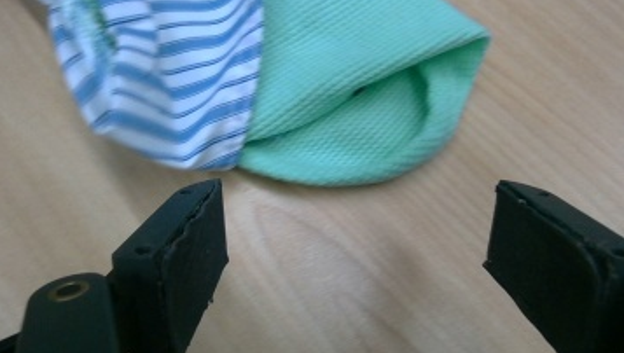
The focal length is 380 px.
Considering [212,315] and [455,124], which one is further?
[455,124]

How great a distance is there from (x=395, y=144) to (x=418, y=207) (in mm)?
25

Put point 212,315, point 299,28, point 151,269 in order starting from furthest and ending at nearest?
point 299,28 > point 212,315 > point 151,269

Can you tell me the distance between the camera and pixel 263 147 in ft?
0.442

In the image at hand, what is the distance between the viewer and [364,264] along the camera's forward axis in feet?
0.422

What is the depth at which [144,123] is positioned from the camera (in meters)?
0.115

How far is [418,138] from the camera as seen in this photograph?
143mm

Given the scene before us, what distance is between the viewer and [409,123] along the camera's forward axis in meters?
0.148

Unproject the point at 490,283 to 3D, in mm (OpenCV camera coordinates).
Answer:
(62, 38, 130)

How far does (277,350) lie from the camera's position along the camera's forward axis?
4.56 inches

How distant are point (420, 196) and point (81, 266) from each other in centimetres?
11.5

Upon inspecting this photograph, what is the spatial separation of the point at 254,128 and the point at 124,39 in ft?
0.150

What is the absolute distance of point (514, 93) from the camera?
16.5 cm

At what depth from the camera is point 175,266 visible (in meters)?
0.069

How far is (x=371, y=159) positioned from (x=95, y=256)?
9.7 cm

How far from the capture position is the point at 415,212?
0.452ft

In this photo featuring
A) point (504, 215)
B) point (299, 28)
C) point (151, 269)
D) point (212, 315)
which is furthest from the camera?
point (299, 28)

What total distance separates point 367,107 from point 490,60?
0.070 m

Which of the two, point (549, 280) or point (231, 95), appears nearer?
point (549, 280)

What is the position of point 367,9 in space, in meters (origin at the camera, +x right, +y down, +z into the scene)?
(0.022, -0.064, 0.145)

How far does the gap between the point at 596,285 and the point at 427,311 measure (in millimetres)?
69

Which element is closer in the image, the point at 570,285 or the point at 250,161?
the point at 570,285

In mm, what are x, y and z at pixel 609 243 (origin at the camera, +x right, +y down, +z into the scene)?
(52, 12, 64)
